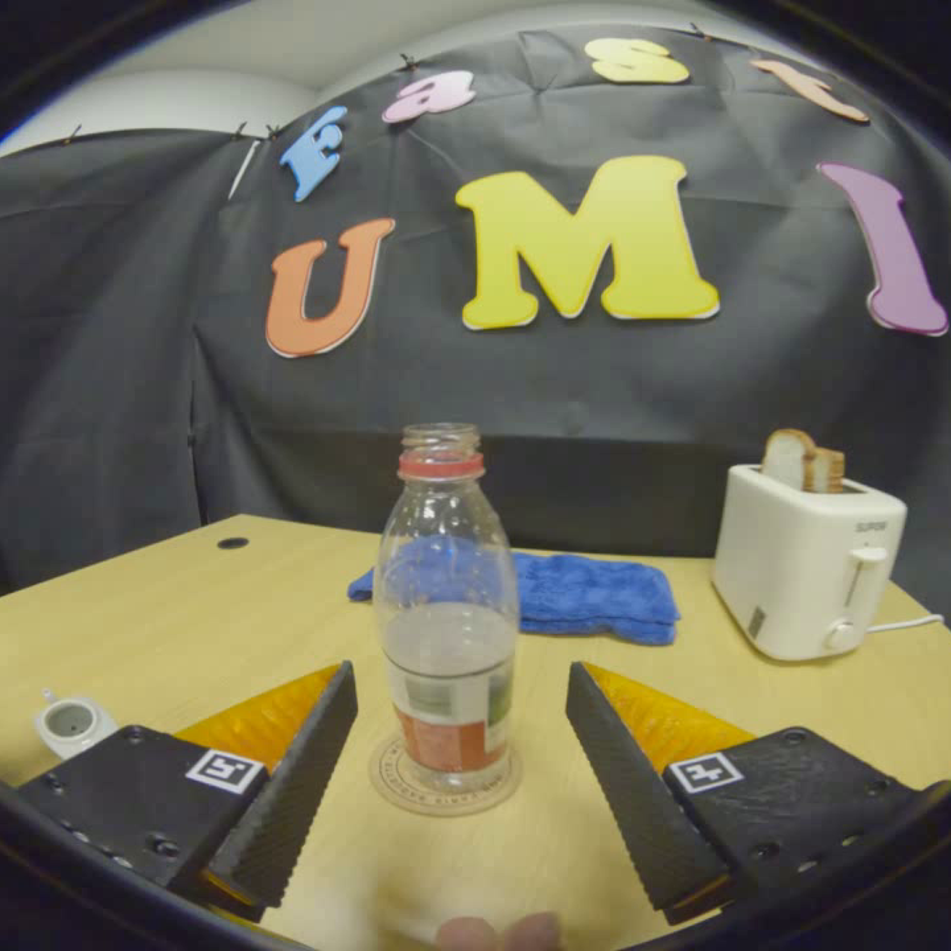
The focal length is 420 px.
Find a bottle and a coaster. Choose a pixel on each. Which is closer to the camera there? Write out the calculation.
Bottle: pixel (447, 605), depth: about 14.9 cm
Coaster: pixel (394, 781), depth: about 20.0 cm
Comparison: 14.9 < 20.0
Closer to the camera: bottle
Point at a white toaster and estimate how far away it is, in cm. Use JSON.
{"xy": [806, 552], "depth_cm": 25.1}
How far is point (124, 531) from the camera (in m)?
0.842
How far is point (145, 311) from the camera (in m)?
0.836
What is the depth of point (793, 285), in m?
0.353
